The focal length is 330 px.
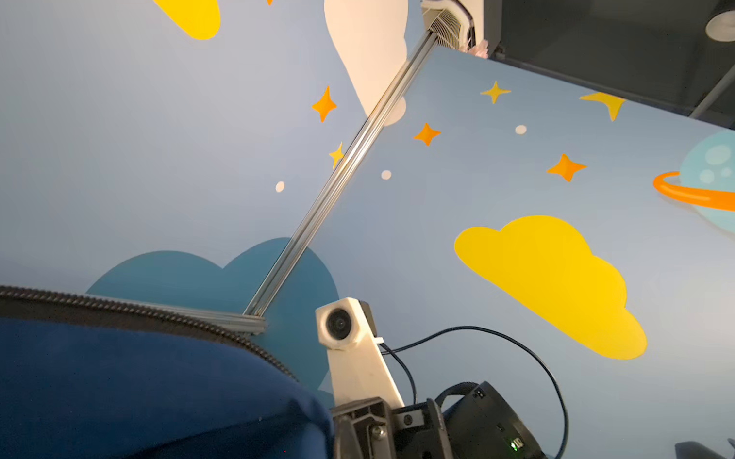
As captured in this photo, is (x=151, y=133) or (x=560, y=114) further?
(x=560, y=114)

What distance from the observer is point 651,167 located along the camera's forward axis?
0.688 m

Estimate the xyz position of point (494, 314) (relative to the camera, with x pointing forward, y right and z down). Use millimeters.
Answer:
(700, 253, 164)

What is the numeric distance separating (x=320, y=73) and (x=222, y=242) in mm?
387

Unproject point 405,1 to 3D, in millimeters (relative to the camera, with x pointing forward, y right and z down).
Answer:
(783, 78, -480)

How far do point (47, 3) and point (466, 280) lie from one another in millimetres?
759

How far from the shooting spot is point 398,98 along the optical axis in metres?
0.900

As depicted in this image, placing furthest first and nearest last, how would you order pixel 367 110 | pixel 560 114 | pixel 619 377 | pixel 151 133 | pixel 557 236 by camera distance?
1. pixel 367 110
2. pixel 560 114
3. pixel 557 236
4. pixel 619 377
5. pixel 151 133

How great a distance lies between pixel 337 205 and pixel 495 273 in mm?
406

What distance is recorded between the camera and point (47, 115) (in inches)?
13.64

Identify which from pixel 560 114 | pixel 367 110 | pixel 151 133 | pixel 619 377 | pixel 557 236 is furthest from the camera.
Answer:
pixel 367 110

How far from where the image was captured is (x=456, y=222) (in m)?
0.771

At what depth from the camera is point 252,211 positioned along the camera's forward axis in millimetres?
695

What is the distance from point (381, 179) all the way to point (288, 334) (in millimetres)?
442

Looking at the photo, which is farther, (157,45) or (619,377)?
(619,377)

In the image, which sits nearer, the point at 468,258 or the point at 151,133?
the point at 151,133

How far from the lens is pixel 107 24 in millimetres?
359

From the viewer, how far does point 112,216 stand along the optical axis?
0.456 meters

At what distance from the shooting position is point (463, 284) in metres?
0.732

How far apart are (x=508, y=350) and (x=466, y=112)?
1.666ft

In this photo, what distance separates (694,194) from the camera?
658 millimetres

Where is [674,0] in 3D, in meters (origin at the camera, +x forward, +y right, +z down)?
(2.414, 1.893, -1.343)

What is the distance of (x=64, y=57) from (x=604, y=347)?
0.902 m
